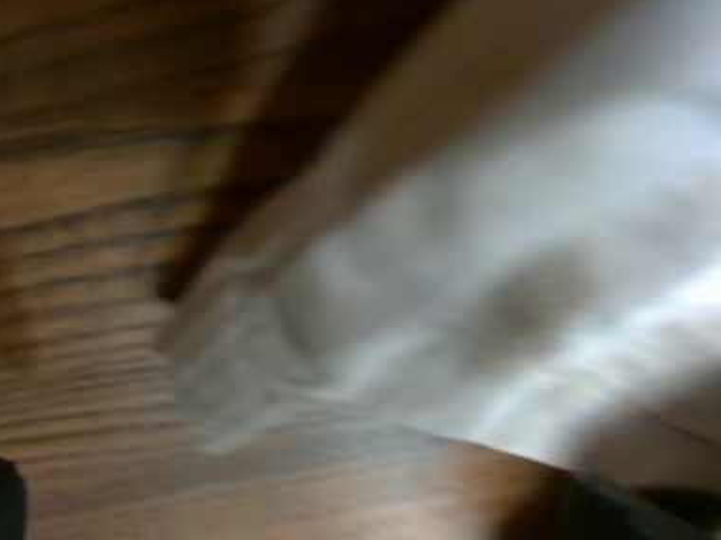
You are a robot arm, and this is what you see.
**how far pixel (678, 192) from pixel (150, 378)
[a] 93 millimetres [b] 190 millimetres**
[a] 93 millimetres

**What's the depth of pixel (166, 42) in this frame?
[a] 78 millimetres [b] 166 millimetres**
[a] 78 millimetres

**how far is pixel (166, 42) from pixel (171, 304) in real life
[a] 42 millimetres [b] 22 millimetres**
[a] 42 millimetres

**From the camera, how far is pixel (611, 520)?
[a] 162 millimetres [b] 84 millimetres [c] 44 millimetres**
[b] 84 millimetres

**How much distance separates the camera from pixel (137, 423)?
[a] 229 millimetres [b] 114 millimetres**
[b] 114 millimetres

**pixel (207, 487) vs pixel (171, 304), which is further away
[a] pixel (171, 304) [b] pixel (207, 487)**
[b] pixel (207, 487)

**What's the distance from my viewpoint to pixel (150, 378)?
[a] 230 millimetres [b] 51 millimetres [c] 108 millimetres [d] 487 millimetres**
[c] 108 millimetres

